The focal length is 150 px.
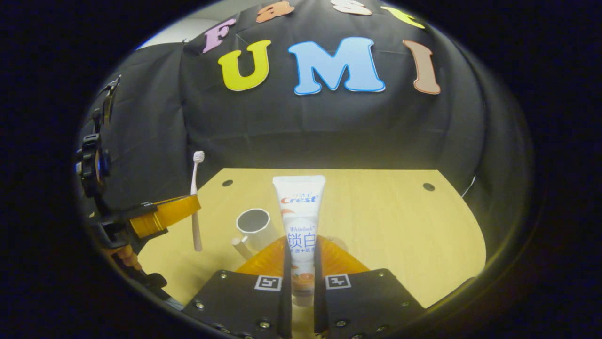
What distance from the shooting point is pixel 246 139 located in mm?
730

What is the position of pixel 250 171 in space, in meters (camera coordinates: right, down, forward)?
(-0.257, -0.013, 0.732)

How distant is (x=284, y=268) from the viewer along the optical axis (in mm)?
83

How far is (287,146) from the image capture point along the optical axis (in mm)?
694

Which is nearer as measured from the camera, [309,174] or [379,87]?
[379,87]

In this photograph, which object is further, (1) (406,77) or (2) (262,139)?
(2) (262,139)

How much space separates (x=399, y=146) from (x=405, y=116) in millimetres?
150

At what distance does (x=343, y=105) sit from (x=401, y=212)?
0.477 metres

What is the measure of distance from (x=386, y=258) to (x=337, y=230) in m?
0.149

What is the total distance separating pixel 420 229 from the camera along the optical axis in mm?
283

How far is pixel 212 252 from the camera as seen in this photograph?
0.963 feet

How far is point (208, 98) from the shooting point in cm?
64.5

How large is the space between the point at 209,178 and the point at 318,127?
855mm

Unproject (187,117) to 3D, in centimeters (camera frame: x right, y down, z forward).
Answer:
(-78.2, -43.7, 74.1)

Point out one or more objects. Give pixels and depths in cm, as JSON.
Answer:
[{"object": "cup", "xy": [254, 227], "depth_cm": 31.7}, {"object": "toothpaste", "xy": [299, 212], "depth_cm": 11.7}]

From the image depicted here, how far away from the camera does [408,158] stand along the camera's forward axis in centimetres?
53.7

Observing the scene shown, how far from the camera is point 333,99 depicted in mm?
521
